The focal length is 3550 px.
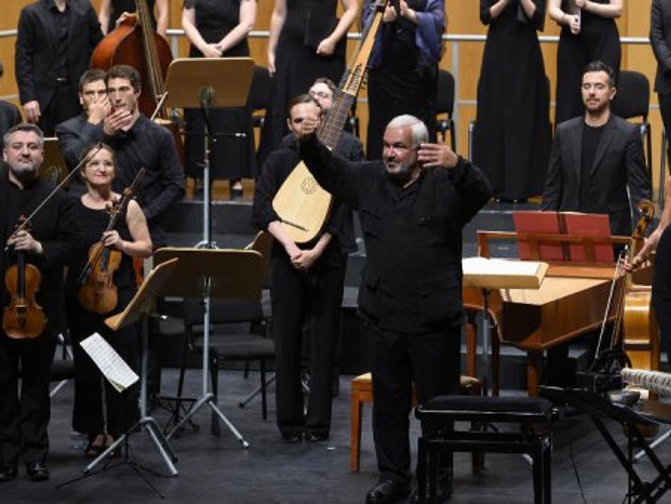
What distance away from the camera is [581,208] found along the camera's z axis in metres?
16.9

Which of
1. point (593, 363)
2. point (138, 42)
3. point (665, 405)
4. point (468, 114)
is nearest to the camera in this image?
point (665, 405)

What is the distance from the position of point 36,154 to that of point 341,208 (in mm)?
1849

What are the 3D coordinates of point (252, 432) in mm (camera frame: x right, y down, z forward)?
(-382, 830, 16357)

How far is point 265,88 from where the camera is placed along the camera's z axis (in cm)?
2209

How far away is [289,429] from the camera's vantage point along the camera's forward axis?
15944 mm

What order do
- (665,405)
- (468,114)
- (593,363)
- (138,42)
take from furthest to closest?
(468,114) > (138,42) > (593,363) > (665,405)

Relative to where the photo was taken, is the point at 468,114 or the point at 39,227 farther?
the point at 468,114

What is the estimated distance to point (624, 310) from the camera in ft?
50.2

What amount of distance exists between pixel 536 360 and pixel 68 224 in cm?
235

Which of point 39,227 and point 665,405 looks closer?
point 665,405

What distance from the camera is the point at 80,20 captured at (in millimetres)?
21069

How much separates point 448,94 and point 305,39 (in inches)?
77.7

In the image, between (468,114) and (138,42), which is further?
(468,114)

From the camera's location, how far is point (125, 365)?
44.7 ft

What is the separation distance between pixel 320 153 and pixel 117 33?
5640mm

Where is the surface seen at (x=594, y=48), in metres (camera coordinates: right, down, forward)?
(1.47, -1.15, 20.09)

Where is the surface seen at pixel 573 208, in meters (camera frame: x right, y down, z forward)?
(1.13, -0.21, 16.87)

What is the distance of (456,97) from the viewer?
2418 cm

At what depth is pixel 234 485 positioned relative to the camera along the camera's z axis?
47.2 ft

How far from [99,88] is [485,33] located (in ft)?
27.3

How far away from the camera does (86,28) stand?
21.1 meters

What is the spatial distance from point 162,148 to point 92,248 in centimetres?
154
